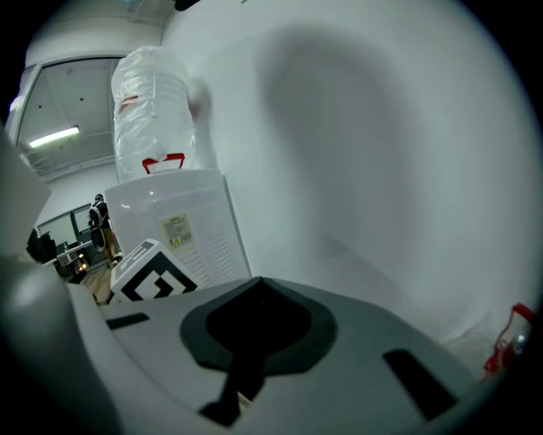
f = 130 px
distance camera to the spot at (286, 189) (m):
0.238
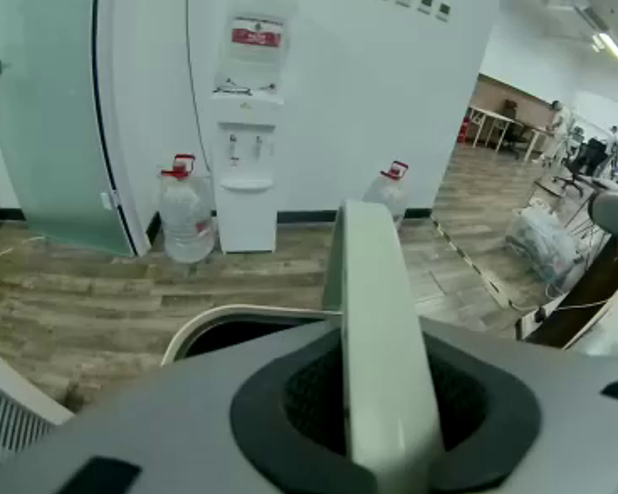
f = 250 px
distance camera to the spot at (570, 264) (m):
1.118
